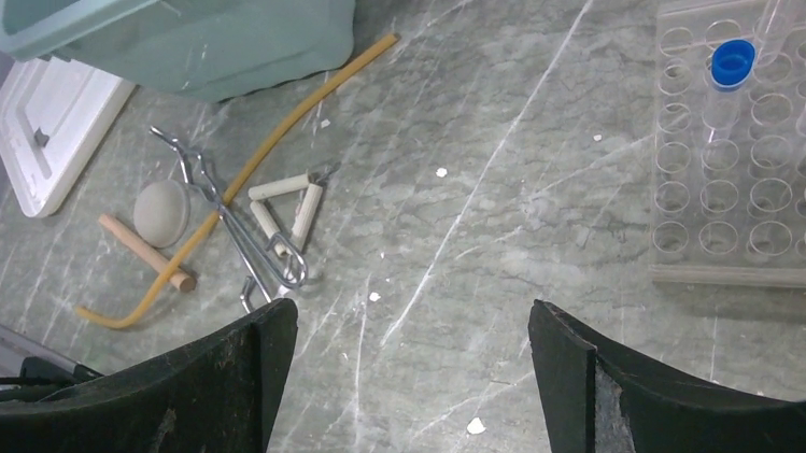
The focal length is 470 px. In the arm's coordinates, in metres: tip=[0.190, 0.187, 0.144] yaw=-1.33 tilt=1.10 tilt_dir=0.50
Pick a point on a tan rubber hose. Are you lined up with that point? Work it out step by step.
Tan rubber hose: at (115, 323)
Where the gripper would land if lowered straight down: (529, 324)
Offset right in the image ≈ -0.390 m
Offset up in the image ≈ 0.004 m
Image right, in the arm's axes = (cos(yaw), sin(yaw)) = (cos(-1.33), sin(-1.33)) = (0.238, -0.971)
Image up, in the arm's axes = (-sin(yaw), cos(yaw)) = (0.971, 0.238)
Move = offset right * image right + offset up * image up = -0.390 * (0.238, -0.971) + 0.004 * (0.971, 0.238) = (-0.089, 0.380) m
Target = tip + move = (0.190, 0.187) + (-0.089, 0.380) = (0.101, 0.567) m
Length of the move = sqrt((-0.089)^2 + 0.380^2) = 0.390 m
Lined up (within 0.02 m)? 0.390 >= 0.02, so no
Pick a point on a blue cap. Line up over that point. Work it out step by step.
Blue cap: at (734, 56)
Where the gripper would land if lowered straight down: (529, 324)
Offset right in the image ≈ 0.102 m
Offset up in the image ≈ 0.092 m
Image right, in the arm's axes = (cos(yaw), sin(yaw)) = (cos(-1.33), sin(-1.33)) = (0.238, -0.971)
Image up, in the arm's axes = (-sin(yaw), cos(yaw)) = (0.971, 0.238)
Move = offset right * image right + offset up * image up = 0.102 * (0.238, -0.971) + 0.092 * (0.971, 0.238) = (0.114, -0.077) m
Target = tip + move = (0.190, 0.187) + (0.114, -0.077) = (0.304, 0.110) m
Length of the move = sqrt(0.114^2 + (-0.077)^2) = 0.138 m
Lined up already (within 0.02 m)? 0.138 >= 0.02, so no
